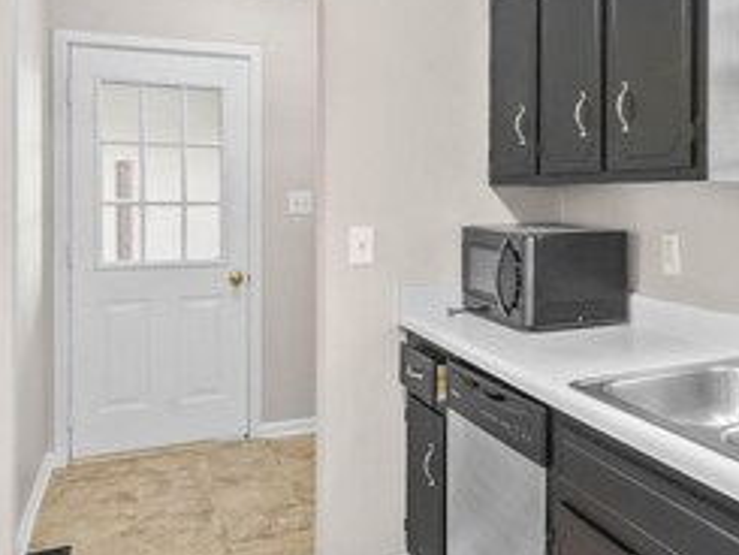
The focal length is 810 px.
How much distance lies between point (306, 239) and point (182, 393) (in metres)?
0.97

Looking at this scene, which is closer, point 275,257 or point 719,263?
point 719,263

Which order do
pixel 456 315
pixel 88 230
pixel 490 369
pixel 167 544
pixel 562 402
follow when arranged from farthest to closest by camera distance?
pixel 88 230 > pixel 167 544 > pixel 456 315 > pixel 490 369 > pixel 562 402

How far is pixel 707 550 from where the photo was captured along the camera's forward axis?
4.22 feet

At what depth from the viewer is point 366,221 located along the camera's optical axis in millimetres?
2822

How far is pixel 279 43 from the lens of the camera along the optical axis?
14.6 ft

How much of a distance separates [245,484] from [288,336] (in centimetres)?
91

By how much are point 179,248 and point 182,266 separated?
0.10 metres

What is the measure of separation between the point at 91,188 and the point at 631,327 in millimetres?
2891

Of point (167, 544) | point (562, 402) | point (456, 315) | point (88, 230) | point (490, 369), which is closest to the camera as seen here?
point (562, 402)

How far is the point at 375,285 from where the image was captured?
2.86 m

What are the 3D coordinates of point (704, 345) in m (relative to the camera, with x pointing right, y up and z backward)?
(0.92, -0.19, -2.12)

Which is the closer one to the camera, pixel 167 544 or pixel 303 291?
pixel 167 544

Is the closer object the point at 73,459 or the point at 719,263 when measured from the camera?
the point at 719,263

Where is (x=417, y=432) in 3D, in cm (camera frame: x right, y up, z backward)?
(18, -49, -270)

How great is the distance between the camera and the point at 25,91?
11.8ft

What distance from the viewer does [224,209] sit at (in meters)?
4.52

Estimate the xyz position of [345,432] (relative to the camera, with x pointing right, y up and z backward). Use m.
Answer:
(-0.05, -0.51, -2.88)

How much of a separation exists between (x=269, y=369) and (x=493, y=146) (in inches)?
86.2

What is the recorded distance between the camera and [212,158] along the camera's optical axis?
14.7ft

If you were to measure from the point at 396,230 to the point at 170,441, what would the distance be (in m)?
2.22

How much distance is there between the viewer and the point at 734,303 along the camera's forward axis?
2.07 metres

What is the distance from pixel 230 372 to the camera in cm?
458
